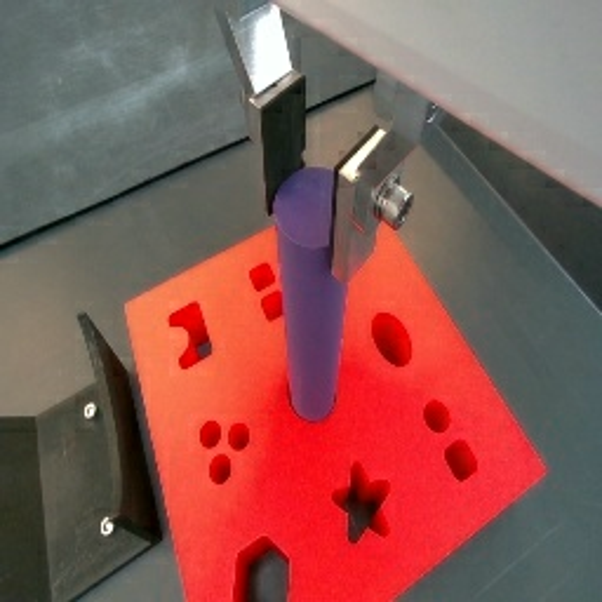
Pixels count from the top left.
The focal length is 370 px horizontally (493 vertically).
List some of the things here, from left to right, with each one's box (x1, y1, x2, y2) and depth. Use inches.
- black plastic bracket: [0, 315, 160, 602], 11.0 in
- red shape sorting board: [127, 228, 546, 602], 9.5 in

